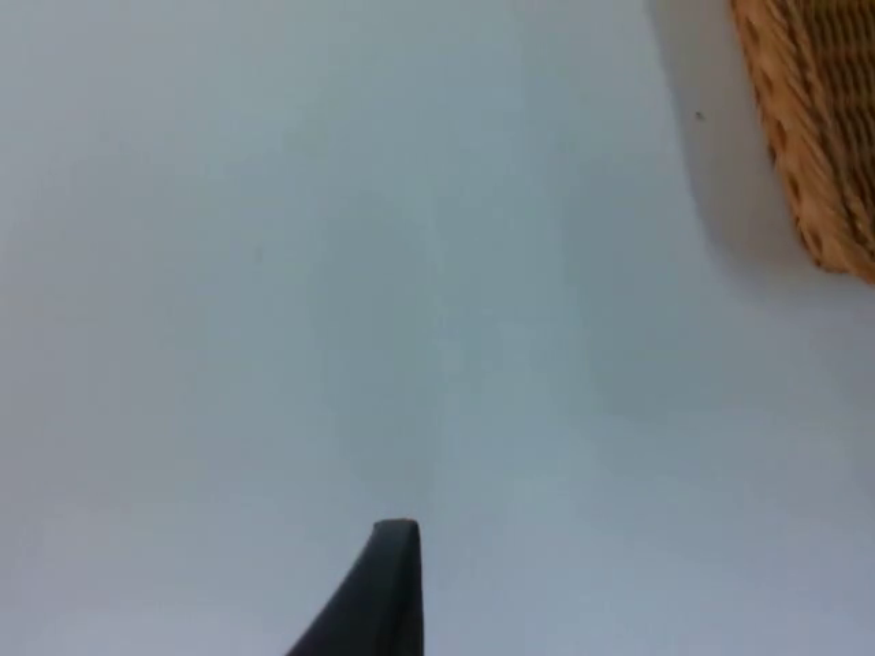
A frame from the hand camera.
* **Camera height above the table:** 13.7 inches
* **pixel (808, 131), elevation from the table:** 2.0 inches
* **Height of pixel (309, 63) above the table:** 0.0 inches
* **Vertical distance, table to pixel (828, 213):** 1.8 inches
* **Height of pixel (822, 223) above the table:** 1.5 inches
